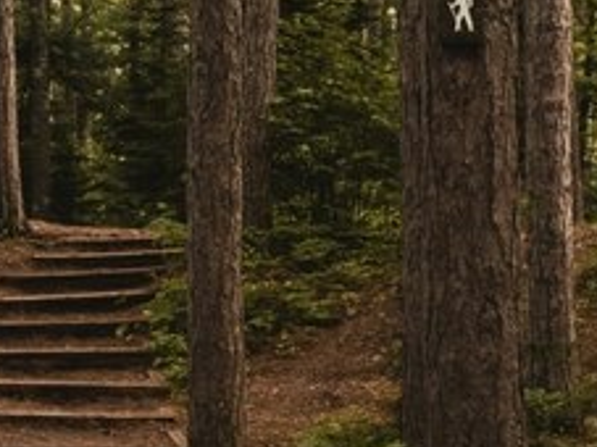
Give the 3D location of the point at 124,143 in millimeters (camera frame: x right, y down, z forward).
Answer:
(-3257, -1508, 23508)

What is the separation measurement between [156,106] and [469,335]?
18.2 m

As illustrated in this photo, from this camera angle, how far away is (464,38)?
16.9ft

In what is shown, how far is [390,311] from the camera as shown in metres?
16.0

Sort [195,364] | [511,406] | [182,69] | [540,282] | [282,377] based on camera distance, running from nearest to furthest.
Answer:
1. [511,406]
2. [195,364]
3. [540,282]
4. [282,377]
5. [182,69]

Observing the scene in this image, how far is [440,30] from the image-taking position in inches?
203

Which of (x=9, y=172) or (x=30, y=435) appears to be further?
(x=9, y=172)

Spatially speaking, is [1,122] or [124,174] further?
[124,174]

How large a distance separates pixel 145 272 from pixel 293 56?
12.6 ft

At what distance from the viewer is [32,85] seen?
24.6 meters

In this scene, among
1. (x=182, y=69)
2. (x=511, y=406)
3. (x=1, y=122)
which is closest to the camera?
(x=511, y=406)

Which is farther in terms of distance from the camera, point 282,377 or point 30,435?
point 282,377

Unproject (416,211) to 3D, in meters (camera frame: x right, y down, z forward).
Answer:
(0.48, -0.05, 5.36)

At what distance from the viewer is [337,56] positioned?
59.6 feet

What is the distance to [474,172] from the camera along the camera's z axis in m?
5.17

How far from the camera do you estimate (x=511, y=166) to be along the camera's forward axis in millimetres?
5252

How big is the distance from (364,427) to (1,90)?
352 inches

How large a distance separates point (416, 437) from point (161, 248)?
8654 millimetres

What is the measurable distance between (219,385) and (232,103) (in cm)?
183

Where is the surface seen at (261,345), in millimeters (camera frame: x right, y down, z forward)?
(-476, 1524, 15936)

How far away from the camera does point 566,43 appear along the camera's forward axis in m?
10.6

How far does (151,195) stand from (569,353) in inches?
525

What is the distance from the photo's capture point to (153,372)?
1460cm
